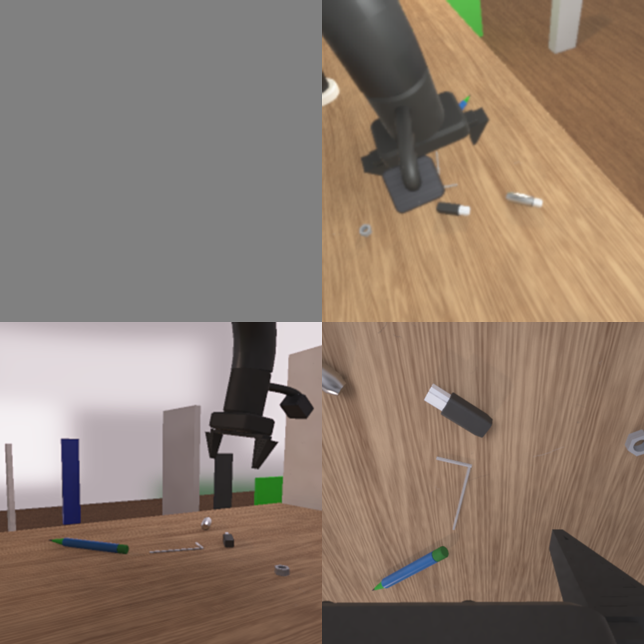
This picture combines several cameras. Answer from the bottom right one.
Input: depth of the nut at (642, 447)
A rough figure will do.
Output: 9in
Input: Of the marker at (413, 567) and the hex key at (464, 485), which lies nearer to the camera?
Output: The hex key
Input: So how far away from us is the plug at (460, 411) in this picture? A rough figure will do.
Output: 8in
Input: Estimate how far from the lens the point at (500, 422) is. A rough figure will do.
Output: 9in
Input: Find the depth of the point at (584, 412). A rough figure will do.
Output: 9in
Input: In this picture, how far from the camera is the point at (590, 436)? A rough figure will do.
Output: 9in
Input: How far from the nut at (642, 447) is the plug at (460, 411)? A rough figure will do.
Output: 6in
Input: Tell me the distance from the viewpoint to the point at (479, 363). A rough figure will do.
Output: 8in
